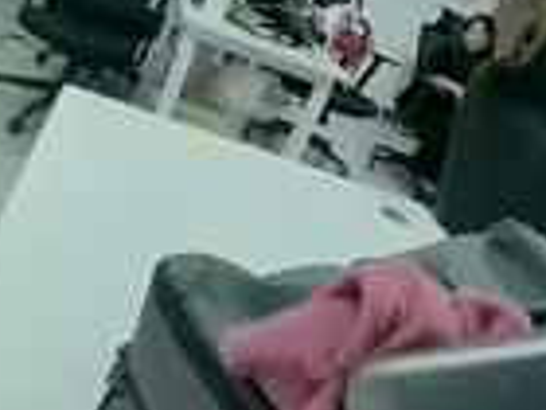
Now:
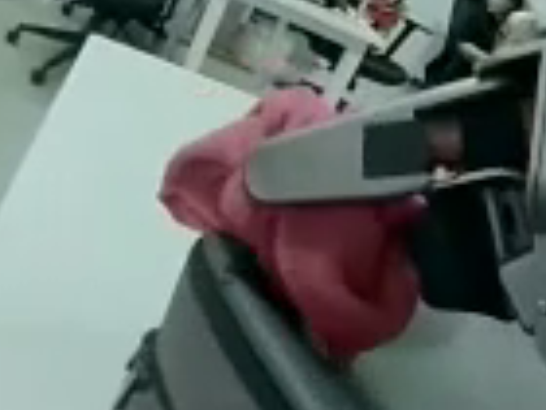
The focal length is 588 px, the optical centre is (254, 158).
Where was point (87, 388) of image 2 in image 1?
[71, 401]
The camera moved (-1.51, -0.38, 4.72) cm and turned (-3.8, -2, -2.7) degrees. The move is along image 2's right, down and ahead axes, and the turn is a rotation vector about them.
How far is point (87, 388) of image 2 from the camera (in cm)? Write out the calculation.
In image 1: (71, 401)
Lens distortion: too large to triangulate
Depth by eye ≈ 29.5 cm
